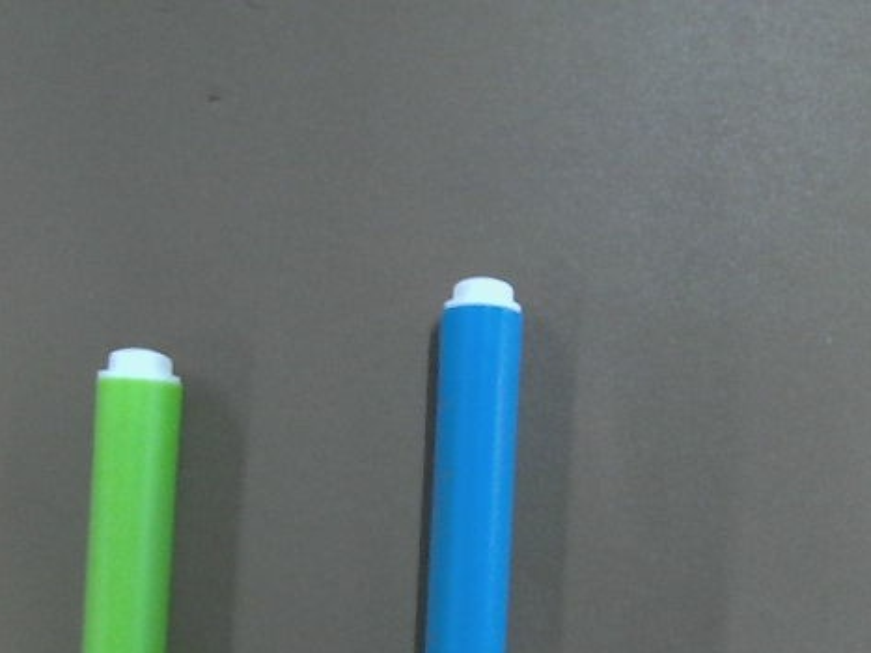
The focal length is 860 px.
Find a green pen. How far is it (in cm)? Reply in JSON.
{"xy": [129, 618], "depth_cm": 16.0}
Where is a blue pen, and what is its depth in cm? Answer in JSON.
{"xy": [476, 562], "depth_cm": 16.4}
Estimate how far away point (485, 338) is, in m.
0.16
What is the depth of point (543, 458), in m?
0.17
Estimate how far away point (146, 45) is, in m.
0.18
